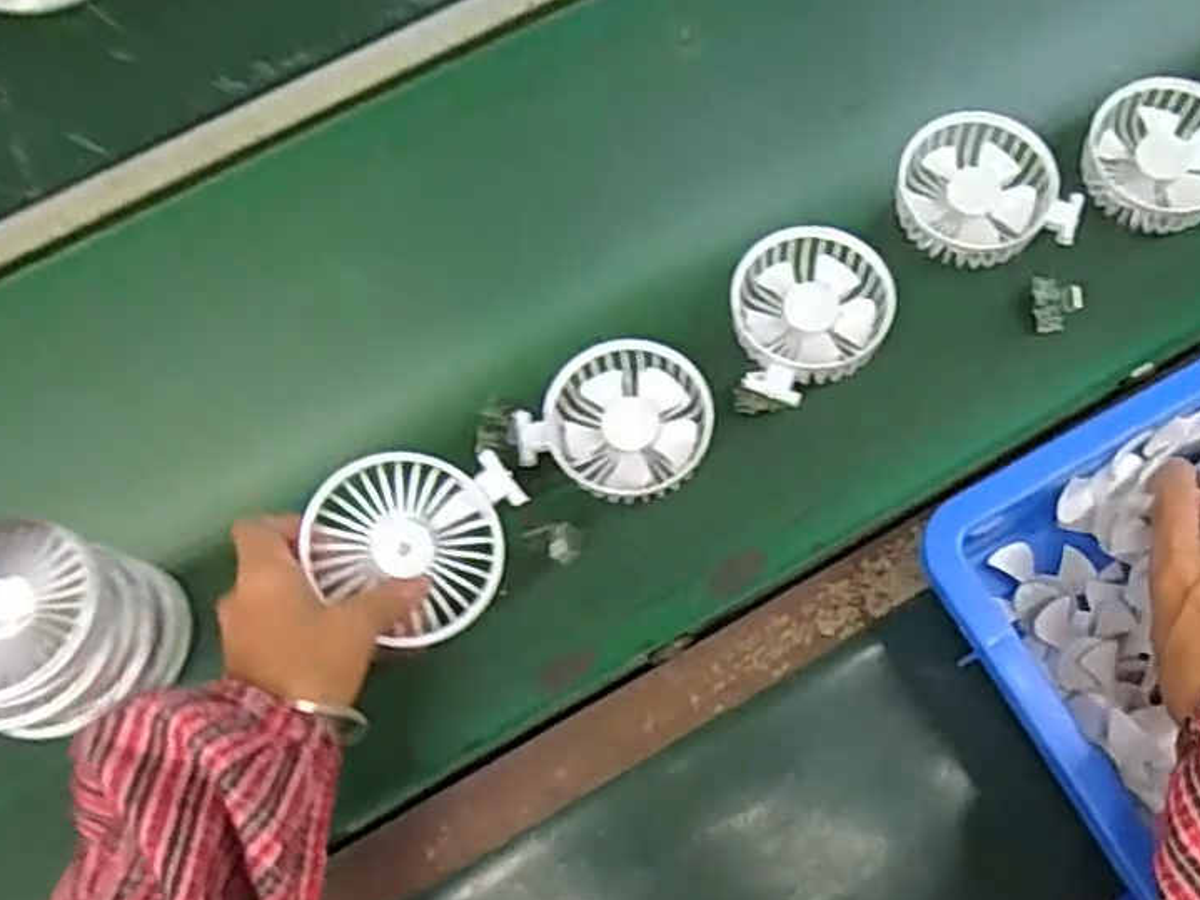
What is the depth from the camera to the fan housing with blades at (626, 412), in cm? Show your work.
Edges: (511, 421), (714, 421)
True size across the view ≈ 11.3 cm
Size in the image = 714 - 511 = 203 px
Focal length ≈ 980 px
Distance from the camera = focal length * true size / size in the image = 980 * 11.3 / 203 = 54.6 cm
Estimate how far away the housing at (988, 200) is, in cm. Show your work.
Edges: (893, 198), (1083, 198)
True size across the view ≈ 11.2 cm
Size in the image = 1083 - 893 = 190 px
Distance from the camera = focal length * true size / size in the image = 980 * 11.2 / 190 = 57.8 cm
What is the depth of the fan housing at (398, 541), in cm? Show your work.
Edges: (297, 549), (507, 549)
True size across the view ≈ 10.0 cm
Size in the image = 507 - 297 = 210 px
Distance from the camera = focal length * true size / size in the image = 980 * 10.0 / 210 = 46.7 cm
